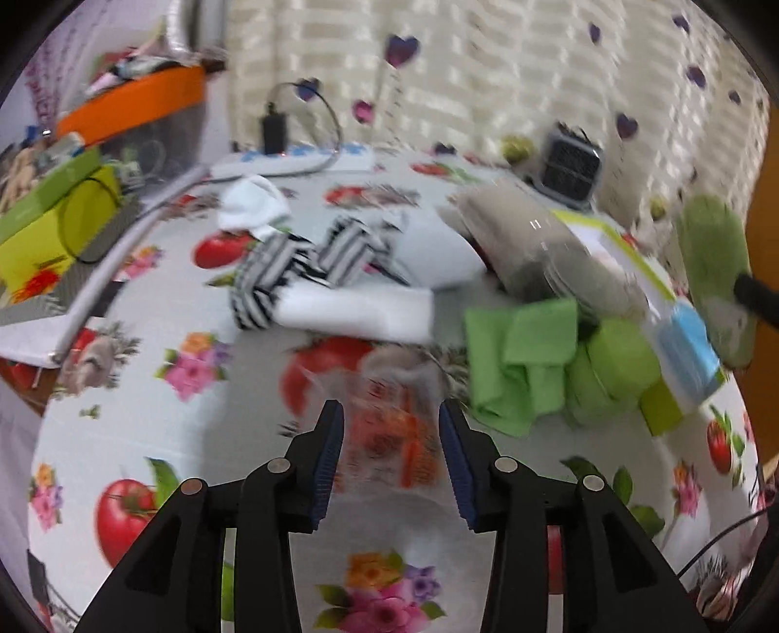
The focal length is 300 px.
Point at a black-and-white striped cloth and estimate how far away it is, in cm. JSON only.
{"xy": [280, 260], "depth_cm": 18.5}
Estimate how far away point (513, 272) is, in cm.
21.1
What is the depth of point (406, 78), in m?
0.37
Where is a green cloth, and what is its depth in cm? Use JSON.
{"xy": [520, 350], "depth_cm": 16.4}
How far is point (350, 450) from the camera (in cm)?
14.0
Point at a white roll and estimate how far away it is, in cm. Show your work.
Location: (366, 310)
Edge pixels: (279, 299), (432, 318)
Apparent size = sqrt((432 - 279)**2 + (318 - 299)**2) = 154 px
True size ~ 9.9 cm
Distance from the camera = focal length * true size / apparent size = 300 * 9.9 / 154 = 19.3 cm
